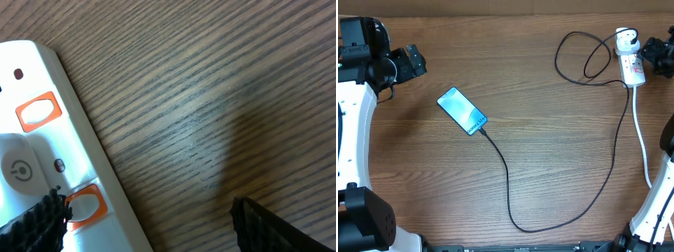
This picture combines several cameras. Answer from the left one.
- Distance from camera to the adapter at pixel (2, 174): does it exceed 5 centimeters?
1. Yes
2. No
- 1
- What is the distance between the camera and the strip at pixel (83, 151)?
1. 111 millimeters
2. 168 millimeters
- 1
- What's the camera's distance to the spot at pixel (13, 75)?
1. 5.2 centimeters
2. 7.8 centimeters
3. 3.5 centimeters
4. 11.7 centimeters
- 4
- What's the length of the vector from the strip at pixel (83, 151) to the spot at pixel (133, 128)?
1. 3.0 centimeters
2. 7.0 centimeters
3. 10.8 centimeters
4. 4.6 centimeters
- 1
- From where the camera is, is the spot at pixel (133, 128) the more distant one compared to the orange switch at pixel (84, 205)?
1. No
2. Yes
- 2
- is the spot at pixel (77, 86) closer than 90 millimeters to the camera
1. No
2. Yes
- 1
